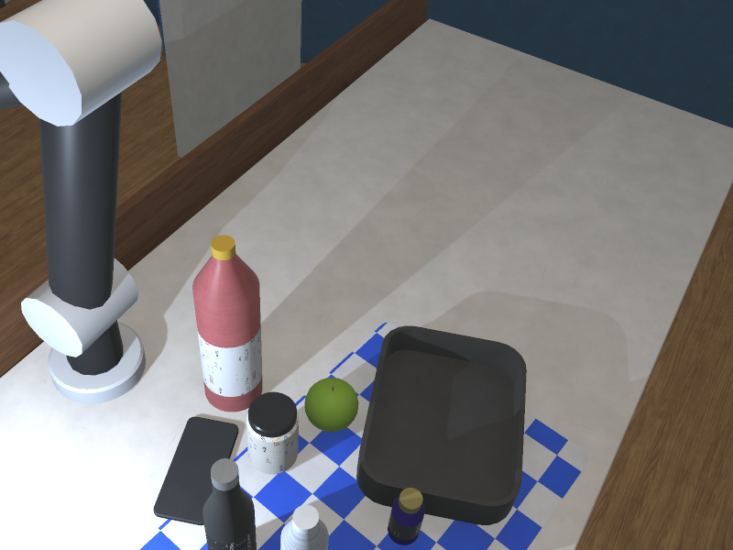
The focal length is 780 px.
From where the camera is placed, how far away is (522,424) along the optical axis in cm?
113.2

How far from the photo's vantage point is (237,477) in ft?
2.801

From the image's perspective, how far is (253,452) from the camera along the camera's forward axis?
3.535ft

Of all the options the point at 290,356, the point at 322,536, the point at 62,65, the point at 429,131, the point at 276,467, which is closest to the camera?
the point at 62,65

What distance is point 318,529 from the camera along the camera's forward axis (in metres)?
0.903

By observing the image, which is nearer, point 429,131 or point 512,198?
point 512,198

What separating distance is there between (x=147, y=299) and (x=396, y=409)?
0.461 m

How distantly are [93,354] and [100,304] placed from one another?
4.10 inches

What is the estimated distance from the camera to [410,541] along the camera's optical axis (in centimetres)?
104.5

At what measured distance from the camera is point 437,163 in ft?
5.350

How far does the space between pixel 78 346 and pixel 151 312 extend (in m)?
0.243

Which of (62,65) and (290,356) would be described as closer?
(62,65)

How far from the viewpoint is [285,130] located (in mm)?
1663

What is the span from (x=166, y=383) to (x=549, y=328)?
64.1cm

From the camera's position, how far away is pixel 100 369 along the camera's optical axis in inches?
45.43

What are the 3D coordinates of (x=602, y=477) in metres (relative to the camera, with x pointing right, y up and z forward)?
(0.347, -0.297, 1.146)

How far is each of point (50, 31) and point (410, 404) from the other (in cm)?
74.7

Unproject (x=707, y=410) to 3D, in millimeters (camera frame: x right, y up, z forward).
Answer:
(1010, -400, 2310)

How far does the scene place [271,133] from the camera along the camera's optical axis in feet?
5.305

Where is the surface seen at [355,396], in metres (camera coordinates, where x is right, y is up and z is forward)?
(-0.017, -0.177, 1.139)

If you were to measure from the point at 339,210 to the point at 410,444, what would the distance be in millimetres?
526

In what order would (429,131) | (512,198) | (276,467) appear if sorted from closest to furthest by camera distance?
1. (276,467)
2. (512,198)
3. (429,131)

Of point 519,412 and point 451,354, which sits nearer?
point 519,412
